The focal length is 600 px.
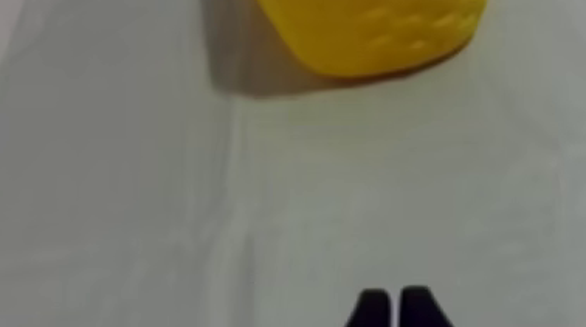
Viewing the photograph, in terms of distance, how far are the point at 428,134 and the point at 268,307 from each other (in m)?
0.15

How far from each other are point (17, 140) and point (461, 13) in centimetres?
37.8

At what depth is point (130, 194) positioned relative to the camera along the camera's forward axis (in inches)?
15.97

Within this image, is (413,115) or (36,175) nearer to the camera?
(413,115)

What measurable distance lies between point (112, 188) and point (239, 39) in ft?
0.56

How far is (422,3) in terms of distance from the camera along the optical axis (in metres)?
0.37

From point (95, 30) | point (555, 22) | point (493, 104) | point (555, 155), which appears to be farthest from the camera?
point (95, 30)

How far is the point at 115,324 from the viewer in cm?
33.4

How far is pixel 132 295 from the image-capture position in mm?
346

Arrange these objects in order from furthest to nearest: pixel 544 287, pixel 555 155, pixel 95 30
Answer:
pixel 95 30 > pixel 555 155 > pixel 544 287

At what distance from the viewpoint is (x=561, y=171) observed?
333 millimetres

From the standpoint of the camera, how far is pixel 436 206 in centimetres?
33.8

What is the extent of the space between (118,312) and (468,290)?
202 mm

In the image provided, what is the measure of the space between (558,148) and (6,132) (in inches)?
17.85

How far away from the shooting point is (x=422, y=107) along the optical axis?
397 millimetres

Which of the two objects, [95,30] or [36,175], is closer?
[36,175]

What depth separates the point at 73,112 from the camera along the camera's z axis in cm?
49.1

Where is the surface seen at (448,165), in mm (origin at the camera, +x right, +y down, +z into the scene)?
(95, 1, 359)

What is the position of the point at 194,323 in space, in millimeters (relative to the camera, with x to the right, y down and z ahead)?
(-56, 88, 323)

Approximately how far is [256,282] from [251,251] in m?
0.02

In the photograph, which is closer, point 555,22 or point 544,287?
point 544,287

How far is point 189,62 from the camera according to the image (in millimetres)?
497

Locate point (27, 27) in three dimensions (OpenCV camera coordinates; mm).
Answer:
(-313, -158, 638)
